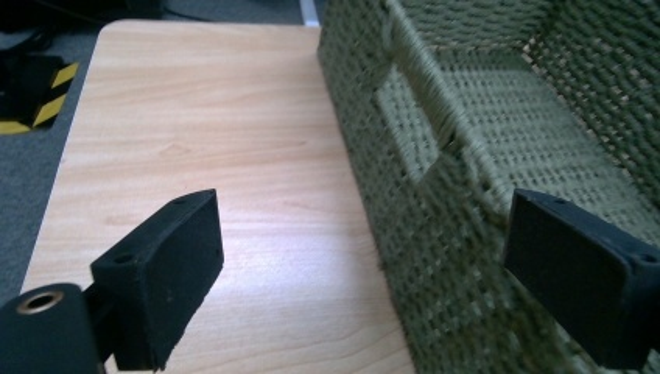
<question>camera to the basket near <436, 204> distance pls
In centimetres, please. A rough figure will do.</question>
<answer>About 16 centimetres</answer>
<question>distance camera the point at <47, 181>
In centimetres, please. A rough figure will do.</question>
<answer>About 88 centimetres</answer>
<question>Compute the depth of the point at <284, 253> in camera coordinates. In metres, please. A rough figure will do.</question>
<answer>About 0.23 metres</answer>
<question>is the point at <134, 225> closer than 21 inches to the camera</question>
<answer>Yes</answer>
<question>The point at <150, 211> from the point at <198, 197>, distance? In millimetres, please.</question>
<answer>About 167 millimetres</answer>
